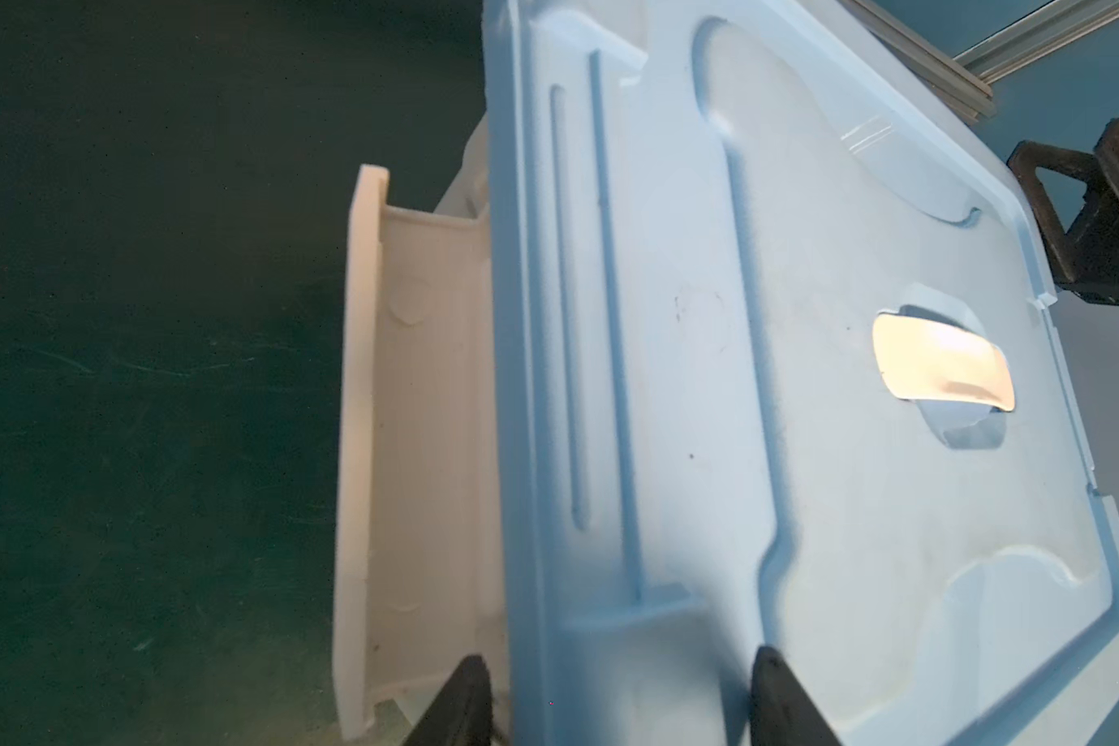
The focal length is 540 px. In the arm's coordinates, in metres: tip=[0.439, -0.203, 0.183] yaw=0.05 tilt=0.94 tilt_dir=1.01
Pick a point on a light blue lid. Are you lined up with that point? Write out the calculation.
Light blue lid: pixel (742, 190)
Where the gripper would land if lowered straight down: (617, 654)
Gap right in the image ≈ 0.033 m
Gap up in the image ≈ 0.090 m
Image right, in the arm's axes = (cos(yaw), sin(yaw)) = (cos(0.05), sin(0.05)) = (0.999, 0.050)
Image up, in the arm's axes = (-sin(yaw), cos(yaw)) = (-0.050, 0.999)
Move = gap right × image right + gap up × image up = 0.033 × (0.999, 0.050) + 0.090 × (-0.050, 0.999) = (0.028, 0.092) m
Target = tip + move = (0.439, -0.203) + (0.028, 0.092) = (0.467, -0.111) m
Length of the move = √(0.028² + 0.092²) = 0.096 m
Lined up (within 0.02 m)? 0.096 ≥ 0.02, so no
